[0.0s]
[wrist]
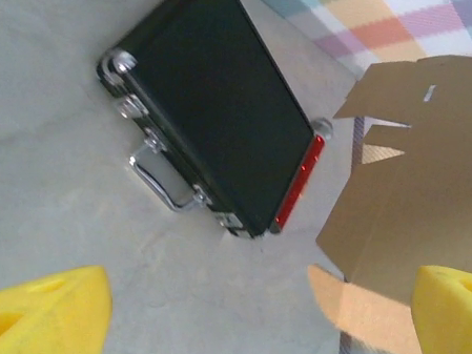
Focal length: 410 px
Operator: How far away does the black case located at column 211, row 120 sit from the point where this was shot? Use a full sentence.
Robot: The depth at the black case located at column 211, row 120 is 47.9 cm.
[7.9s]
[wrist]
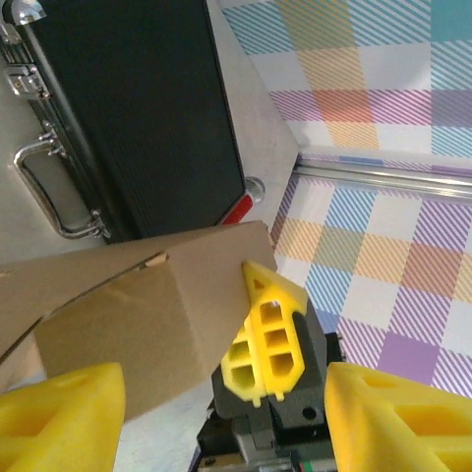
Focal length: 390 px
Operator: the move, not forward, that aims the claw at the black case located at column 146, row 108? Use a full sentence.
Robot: The planar move that aligns the end effector with the black case located at column 146, row 108 is 7.1 cm to the left and 2.3 cm up.
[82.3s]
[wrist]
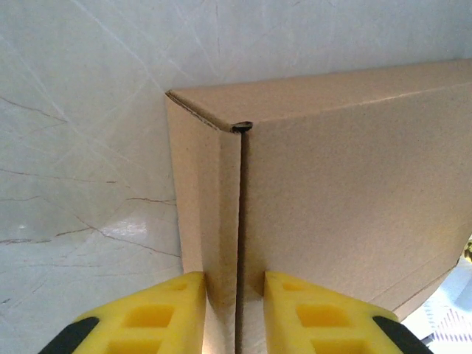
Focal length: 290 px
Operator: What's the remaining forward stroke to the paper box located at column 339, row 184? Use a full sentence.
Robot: The remaining forward travel before the fingers are even with the paper box located at column 339, row 184 is 1.4 cm.
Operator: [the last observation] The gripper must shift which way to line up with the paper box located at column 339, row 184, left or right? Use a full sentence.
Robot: With the gripper as reference, the paper box located at column 339, row 184 sits to the right.
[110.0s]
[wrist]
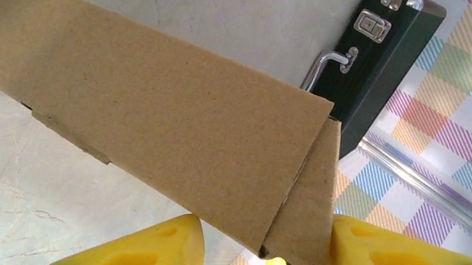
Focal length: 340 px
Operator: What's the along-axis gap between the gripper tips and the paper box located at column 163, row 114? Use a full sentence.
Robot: Depth-wise, along the approach, the paper box located at column 163, row 114 lies in front of the fingers by 1.8 cm.
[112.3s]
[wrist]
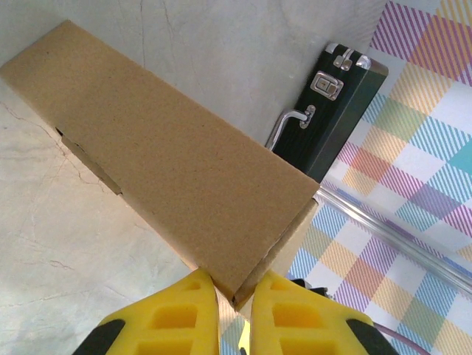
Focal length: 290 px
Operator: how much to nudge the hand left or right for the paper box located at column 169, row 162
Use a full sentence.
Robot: The left-right offset of the paper box located at column 169, row 162 with respect to the end effector is 2.2 cm to the left.
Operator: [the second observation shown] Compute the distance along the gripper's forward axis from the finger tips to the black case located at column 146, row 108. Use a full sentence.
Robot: The forward distance from the fingertips along the gripper's pointing direction to the black case located at column 146, row 108 is 30.4 cm.
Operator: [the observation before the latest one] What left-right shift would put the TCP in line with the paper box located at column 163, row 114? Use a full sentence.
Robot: With respect to the gripper tips, the lateral displacement of the paper box located at column 163, row 114 is 2.9 cm to the left.
